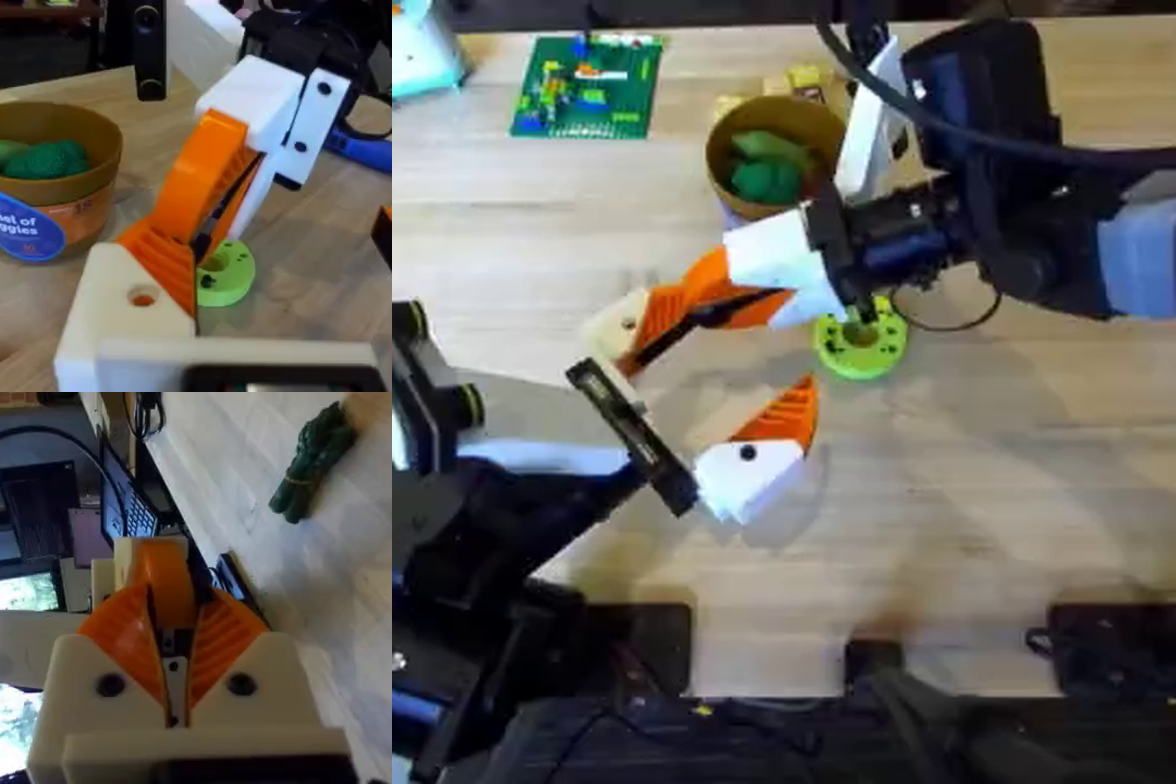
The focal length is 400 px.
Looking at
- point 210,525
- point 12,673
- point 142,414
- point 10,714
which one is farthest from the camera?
point 10,714

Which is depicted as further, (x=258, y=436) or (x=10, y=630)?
(x=258, y=436)

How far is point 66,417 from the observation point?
10.866ft

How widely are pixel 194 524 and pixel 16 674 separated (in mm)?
388

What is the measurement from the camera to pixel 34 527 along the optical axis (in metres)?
2.357

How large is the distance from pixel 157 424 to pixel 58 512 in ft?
5.861

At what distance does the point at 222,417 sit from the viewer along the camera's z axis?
48.8cm

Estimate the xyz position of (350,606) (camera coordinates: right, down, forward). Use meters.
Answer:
(0.122, 0.014, 0.328)

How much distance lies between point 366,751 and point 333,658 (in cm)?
7.7

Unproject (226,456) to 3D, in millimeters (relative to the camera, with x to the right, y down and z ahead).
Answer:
(37, -163, 496)

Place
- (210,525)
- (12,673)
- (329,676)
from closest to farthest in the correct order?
(12,673), (329,676), (210,525)

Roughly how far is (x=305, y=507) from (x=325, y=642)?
0.121 m

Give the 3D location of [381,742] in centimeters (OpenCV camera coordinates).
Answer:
(14.1, 11.8, 31.7)

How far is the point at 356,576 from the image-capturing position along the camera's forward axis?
0.318m

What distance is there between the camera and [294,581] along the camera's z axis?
15.55 inches

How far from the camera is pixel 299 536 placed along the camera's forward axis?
1.238 feet

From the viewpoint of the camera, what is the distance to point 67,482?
7.512 ft

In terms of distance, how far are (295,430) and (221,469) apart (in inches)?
6.21

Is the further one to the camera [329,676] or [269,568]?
[269,568]

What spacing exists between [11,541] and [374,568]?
141.82 inches

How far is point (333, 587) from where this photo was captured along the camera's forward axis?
0.343 meters

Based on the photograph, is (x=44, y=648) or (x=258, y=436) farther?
(x=258, y=436)

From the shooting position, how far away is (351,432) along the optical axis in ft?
0.971
